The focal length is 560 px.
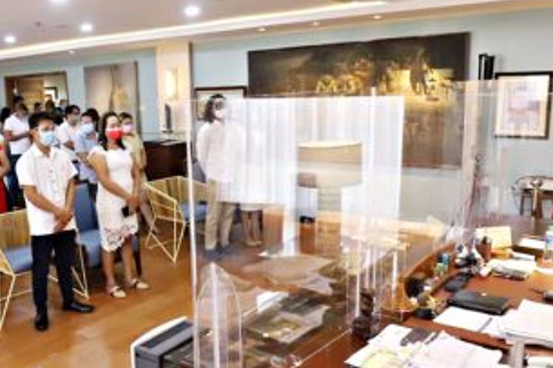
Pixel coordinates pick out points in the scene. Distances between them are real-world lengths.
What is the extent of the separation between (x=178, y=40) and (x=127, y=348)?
606 centimetres

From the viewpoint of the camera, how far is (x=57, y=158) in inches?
153

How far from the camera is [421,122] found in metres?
2.97

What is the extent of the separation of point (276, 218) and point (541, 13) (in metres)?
5.54

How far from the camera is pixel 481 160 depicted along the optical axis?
4080mm

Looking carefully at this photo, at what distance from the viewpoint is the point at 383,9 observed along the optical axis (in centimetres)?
652

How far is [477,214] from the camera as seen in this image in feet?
12.7

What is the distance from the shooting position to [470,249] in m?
3.14

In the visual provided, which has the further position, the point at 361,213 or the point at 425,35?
the point at 425,35

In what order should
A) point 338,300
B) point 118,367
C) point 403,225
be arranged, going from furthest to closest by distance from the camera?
point 118,367, point 403,225, point 338,300

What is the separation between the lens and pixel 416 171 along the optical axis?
115 inches

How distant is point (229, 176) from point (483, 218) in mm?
2416

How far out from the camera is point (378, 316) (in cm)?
230

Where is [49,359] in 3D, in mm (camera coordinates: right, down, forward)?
(-1492, 1160, 3458)

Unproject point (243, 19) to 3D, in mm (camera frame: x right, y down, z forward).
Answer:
(-464, -2104, 7257)

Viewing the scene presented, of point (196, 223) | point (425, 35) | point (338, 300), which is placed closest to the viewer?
point (196, 223)

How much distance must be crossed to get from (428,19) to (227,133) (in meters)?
5.66

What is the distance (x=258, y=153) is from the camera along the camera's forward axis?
6.62 ft

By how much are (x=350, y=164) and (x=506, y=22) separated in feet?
17.2

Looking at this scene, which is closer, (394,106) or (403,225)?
(394,106)

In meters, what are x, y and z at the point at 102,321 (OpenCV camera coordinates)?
(-1.33, 1.05, 4.07)

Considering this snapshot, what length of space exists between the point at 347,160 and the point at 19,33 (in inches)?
269

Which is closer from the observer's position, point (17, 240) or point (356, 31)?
point (17, 240)
